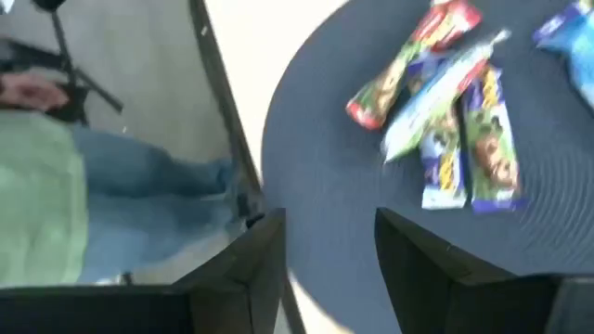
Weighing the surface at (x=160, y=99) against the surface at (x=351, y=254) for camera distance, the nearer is the surface at (x=351, y=254).
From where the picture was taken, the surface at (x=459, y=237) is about 272 mm away.
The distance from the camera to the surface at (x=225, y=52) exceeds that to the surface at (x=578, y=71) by 142 mm.
